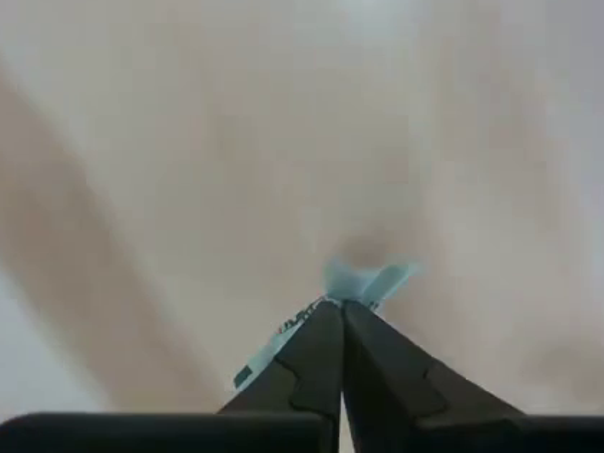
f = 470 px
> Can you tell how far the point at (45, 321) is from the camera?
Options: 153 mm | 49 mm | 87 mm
153 mm
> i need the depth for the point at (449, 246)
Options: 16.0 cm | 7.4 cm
16.0 cm
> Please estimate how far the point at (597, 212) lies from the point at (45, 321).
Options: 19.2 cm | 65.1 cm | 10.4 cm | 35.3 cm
19.2 cm
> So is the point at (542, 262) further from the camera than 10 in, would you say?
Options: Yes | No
No
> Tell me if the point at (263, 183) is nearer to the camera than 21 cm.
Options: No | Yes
Yes
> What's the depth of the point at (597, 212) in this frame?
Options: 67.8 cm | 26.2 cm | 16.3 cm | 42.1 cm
16.3 cm
